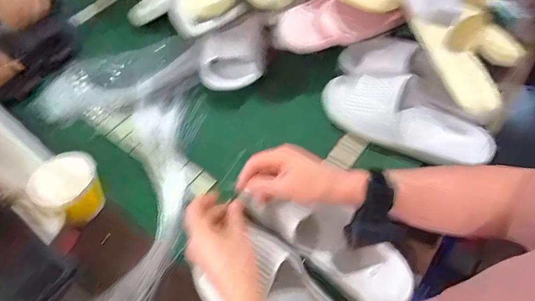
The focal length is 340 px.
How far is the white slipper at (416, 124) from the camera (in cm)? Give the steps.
Edge pixels: (325, 84), (496, 149)
Real size across the line of sight ≈ 28.6 cm
Size in pixels = √((496 - 325)² + (149 - 84)²) = 183 px
Depth = focal length · real size / size in pixels = 340 · 28.6 / 183 = 53.1 cm
